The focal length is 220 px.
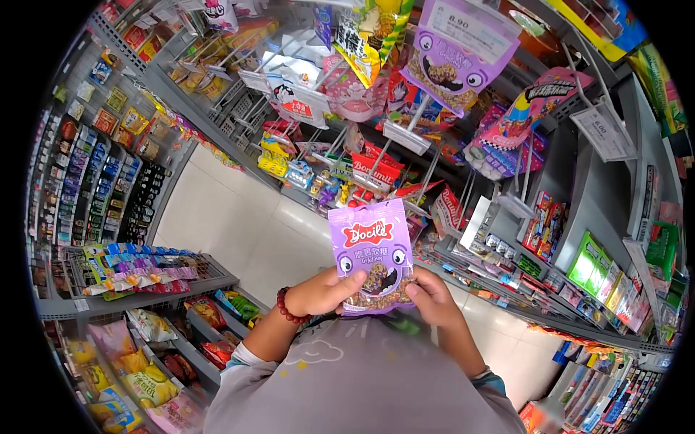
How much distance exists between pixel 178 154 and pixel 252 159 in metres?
1.211

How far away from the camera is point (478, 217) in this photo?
1.684 feet

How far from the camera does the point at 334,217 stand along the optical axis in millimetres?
321

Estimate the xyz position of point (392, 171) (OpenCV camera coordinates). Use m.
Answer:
(0.075, -0.121, 0.571)

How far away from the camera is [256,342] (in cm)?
31.5

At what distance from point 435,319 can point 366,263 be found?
0.444 feet

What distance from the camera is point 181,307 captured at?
2.917 ft

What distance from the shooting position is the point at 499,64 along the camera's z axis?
0.506ft

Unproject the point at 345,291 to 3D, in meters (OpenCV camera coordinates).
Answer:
(-0.024, 0.095, 0.275)

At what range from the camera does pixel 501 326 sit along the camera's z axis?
163.9 centimetres

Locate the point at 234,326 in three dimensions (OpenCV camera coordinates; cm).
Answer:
(-81.5, 68.6, 109.8)

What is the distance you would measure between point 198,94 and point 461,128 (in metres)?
0.980

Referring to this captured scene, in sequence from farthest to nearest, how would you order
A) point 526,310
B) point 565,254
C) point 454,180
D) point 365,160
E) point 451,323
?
point 526,310, point 454,180, point 365,160, point 451,323, point 565,254

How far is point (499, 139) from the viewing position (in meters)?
0.263

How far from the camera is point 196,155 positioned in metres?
1.610

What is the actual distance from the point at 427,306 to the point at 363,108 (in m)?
0.406

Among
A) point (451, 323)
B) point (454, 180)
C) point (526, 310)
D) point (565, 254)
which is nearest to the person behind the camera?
point (565, 254)

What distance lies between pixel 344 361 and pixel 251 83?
448 millimetres

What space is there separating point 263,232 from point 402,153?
51.48 inches

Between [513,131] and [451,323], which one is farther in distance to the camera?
[451,323]

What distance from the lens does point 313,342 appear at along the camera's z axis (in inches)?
11.71

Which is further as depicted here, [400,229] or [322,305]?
[400,229]

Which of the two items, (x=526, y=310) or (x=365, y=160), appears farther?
(x=526, y=310)
